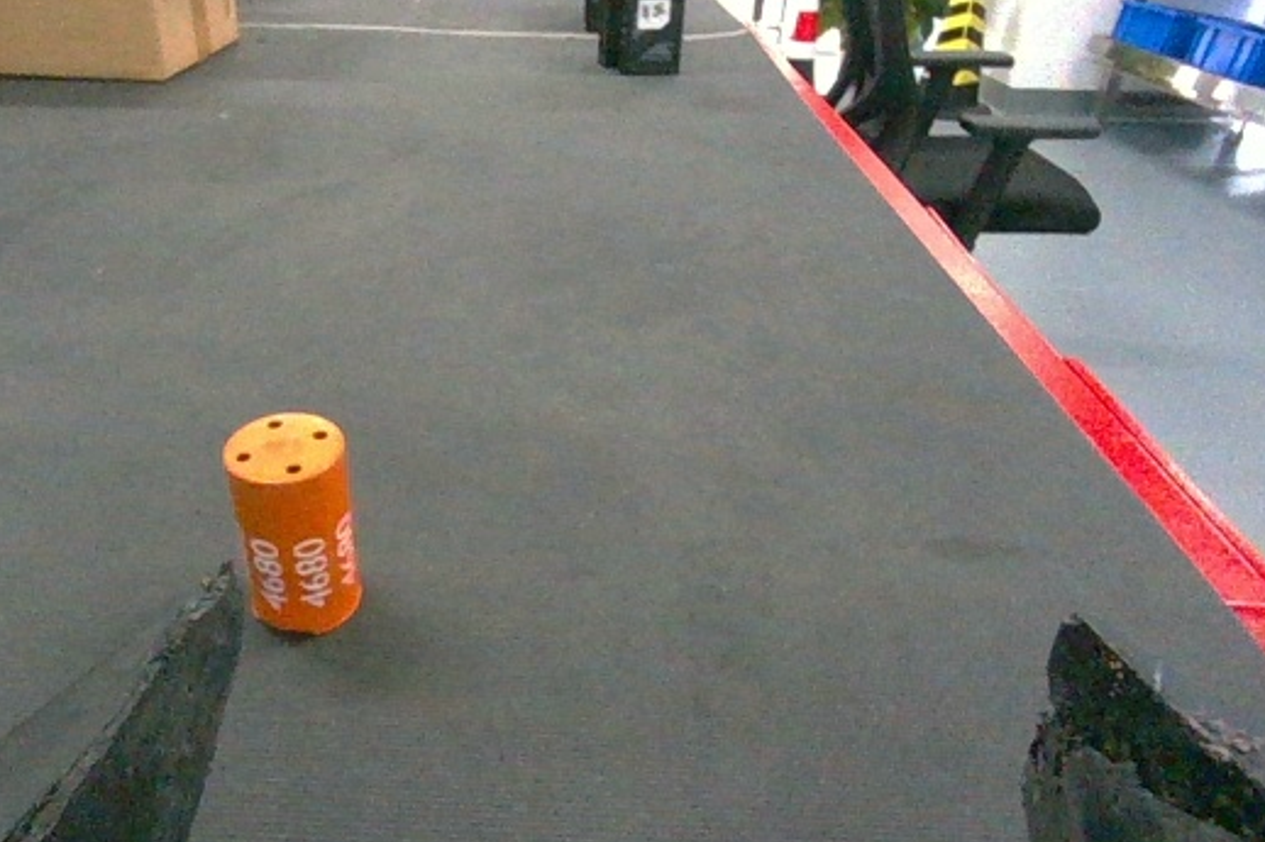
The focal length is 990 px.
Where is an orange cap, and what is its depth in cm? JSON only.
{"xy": [289, 482], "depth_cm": 34.8}
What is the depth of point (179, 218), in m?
0.787
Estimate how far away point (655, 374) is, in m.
0.586
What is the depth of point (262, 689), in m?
0.368
